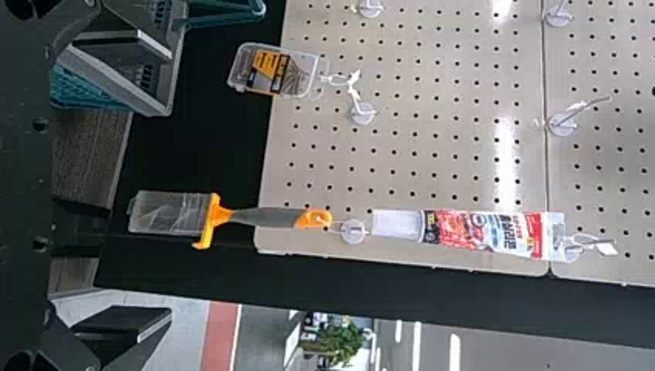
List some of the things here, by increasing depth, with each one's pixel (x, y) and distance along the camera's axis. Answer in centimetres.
- silicone sealant tube: [527, 235], 36.6 cm
- clear plastic box: [153, 212], 40.3 cm
- orange gray scraper: [150, 212], 40.3 cm
- clear plastic box: [261, 68], 42.0 cm
- white pegboard hook: [573, 246], 43.9 cm
- white pegboard hook: [351, 231], 46.5 cm
- white pegboard hook: [561, 124], 47.6 cm
- white pegboard hook: [363, 113], 49.8 cm
- white pegboard hook: [558, 16], 50.3 cm

